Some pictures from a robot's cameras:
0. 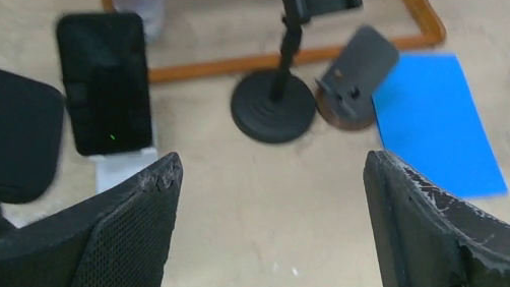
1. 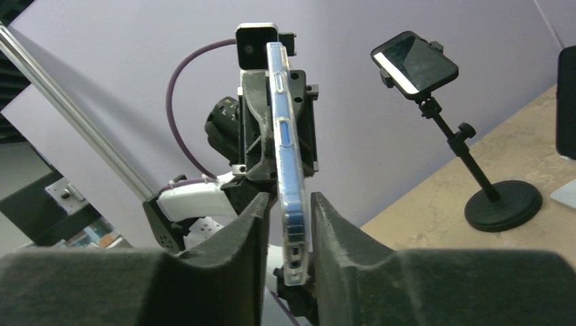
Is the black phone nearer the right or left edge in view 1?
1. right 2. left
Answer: 1.
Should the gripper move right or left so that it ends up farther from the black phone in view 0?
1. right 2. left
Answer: 1.
